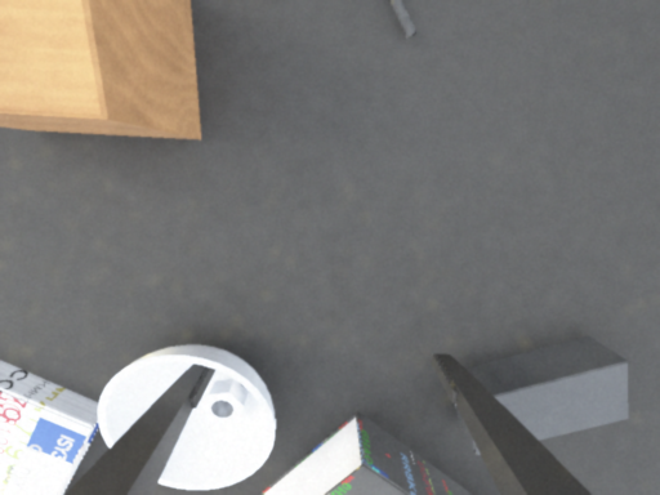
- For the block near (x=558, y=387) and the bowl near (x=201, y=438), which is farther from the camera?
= bowl
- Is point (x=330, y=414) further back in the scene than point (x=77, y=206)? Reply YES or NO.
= YES.
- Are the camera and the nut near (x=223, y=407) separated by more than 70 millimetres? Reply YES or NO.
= YES.
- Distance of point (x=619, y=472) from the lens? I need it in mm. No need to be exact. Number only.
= 178
